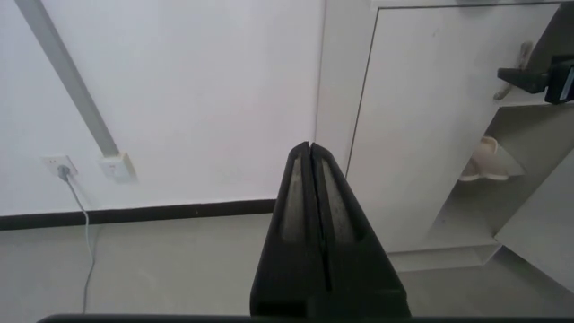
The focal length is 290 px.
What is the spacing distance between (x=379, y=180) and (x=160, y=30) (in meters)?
0.519

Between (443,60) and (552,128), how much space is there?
0.407m

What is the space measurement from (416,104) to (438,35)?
101 millimetres

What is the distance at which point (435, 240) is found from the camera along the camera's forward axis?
77.2 centimetres

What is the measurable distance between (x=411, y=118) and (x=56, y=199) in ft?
3.127

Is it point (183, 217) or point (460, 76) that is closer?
point (460, 76)

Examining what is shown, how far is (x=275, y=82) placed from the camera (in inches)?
26.28

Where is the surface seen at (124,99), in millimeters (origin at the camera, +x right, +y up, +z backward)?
(-367, 151, -658)

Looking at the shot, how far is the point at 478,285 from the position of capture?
834mm

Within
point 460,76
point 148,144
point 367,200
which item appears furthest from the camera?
point 148,144

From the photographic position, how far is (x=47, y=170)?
2.503 feet

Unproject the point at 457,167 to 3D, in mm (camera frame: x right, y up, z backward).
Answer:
(326, -4, -543)

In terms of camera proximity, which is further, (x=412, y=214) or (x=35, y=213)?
(x=35, y=213)

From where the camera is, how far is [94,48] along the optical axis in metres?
0.584

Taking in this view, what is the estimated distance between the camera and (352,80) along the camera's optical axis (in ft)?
1.314

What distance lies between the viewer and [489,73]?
412mm

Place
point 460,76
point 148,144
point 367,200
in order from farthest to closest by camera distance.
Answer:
point 148,144 > point 367,200 > point 460,76

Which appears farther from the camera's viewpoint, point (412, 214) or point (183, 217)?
point (183, 217)

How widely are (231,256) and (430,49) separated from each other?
2.397ft

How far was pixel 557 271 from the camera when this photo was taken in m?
0.675

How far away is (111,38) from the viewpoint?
57.4 cm

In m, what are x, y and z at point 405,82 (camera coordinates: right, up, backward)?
(0.169, 0.115, -0.404)

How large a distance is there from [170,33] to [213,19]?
92 mm
